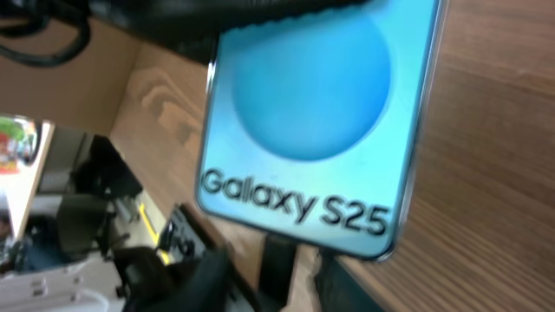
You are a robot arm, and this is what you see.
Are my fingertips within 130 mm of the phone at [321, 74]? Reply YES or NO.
YES

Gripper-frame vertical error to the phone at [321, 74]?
58 mm up

